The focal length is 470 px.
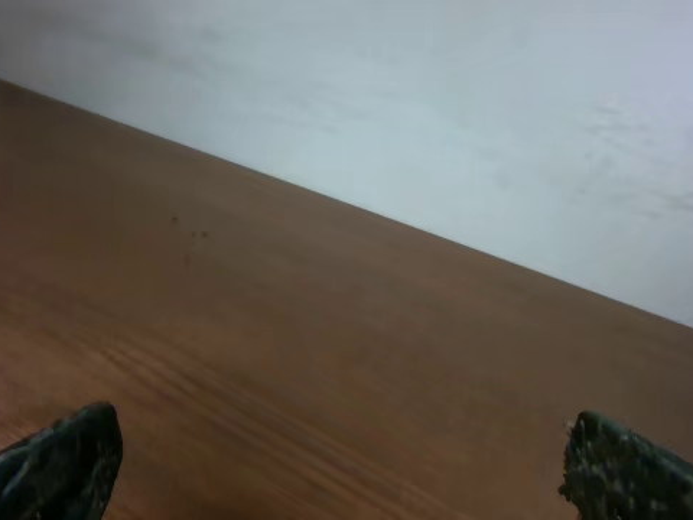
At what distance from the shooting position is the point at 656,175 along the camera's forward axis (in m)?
0.512

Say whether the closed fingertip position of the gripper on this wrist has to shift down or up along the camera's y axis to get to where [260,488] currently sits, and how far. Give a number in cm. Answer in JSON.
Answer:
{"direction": "down", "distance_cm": 9.7}

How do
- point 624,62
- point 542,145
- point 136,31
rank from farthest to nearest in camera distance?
point 136,31, point 542,145, point 624,62

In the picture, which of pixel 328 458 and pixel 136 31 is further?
pixel 136 31

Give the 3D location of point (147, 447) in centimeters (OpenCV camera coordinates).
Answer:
(-11.8, 11.1, 27.8)

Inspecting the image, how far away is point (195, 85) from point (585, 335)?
63.2 cm

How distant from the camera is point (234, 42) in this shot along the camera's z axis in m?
0.659

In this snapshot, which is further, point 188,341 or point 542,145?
point 542,145

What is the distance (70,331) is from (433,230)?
1.473ft

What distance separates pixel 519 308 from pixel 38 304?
1.488ft

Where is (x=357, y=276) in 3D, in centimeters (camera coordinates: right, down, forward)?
(1.2, 1.8, 50.1)

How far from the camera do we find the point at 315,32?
60.8 cm

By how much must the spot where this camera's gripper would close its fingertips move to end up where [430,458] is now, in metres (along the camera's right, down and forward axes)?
(0.056, 0.097, 0.216)

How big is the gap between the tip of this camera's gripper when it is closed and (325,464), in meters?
0.218

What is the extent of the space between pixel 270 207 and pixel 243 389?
32.4 cm

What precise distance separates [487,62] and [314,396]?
42.7 centimetres

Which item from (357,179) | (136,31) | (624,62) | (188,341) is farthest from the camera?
(136,31)

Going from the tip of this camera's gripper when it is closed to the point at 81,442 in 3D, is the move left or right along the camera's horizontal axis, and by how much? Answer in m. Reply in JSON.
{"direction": "left", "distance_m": 0.046}

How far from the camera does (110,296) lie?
392mm

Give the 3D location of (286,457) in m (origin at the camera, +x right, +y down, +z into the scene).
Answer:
(-0.037, 0.122, 0.291)

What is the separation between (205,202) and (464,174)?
329 millimetres

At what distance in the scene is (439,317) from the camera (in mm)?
464

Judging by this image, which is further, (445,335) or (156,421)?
(445,335)

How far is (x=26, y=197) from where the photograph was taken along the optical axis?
0.512 m

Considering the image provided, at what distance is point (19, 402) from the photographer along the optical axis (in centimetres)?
28.7

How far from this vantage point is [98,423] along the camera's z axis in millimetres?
87

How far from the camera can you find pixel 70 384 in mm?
306
